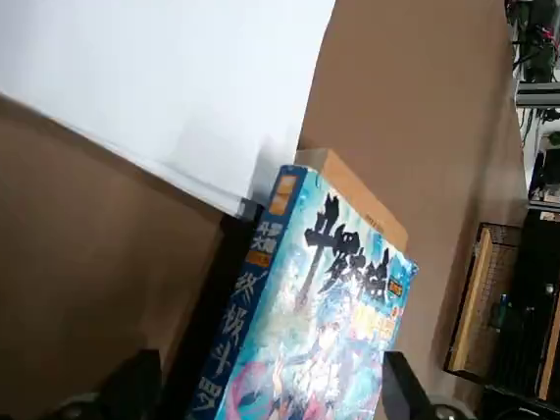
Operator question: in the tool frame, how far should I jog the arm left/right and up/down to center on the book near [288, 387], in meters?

right by 0.006 m / down by 0.022 m

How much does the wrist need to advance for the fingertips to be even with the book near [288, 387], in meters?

0.014 m

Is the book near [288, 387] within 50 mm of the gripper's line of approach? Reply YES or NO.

YES

